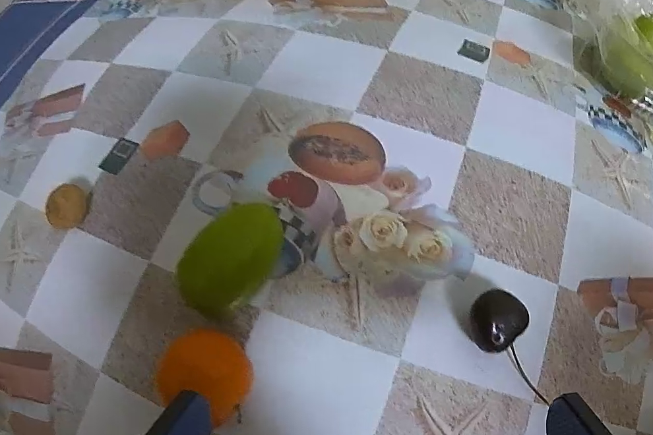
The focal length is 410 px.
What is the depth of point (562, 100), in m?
0.243
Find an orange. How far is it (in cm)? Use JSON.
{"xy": [205, 375], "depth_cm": 13.6}
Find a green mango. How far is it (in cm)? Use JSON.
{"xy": [230, 258], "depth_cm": 15.6}
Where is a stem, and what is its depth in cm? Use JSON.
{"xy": [524, 374], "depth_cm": 17.8}
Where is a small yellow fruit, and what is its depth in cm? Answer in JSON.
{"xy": [66, 205], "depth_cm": 17.1}
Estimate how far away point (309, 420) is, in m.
0.166
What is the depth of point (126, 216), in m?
0.192
